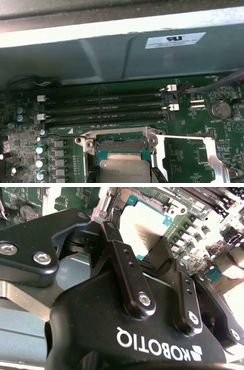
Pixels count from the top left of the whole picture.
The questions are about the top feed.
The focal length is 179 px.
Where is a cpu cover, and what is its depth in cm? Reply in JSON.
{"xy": [218, 165], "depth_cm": 14.0}
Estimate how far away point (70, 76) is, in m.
0.184
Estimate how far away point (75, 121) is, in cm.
20.6
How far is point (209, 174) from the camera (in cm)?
19.1
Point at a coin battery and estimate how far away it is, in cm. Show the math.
Pixel: (218, 108)
Opposite edges: (219, 99), (219, 119)
Apparent size = 119 - 99 = 20 px
Physical size ≈ 2.2 cm
Distance = focal length * physical size / apparent size = 179 * 2.2 / 20 = 19.7 cm
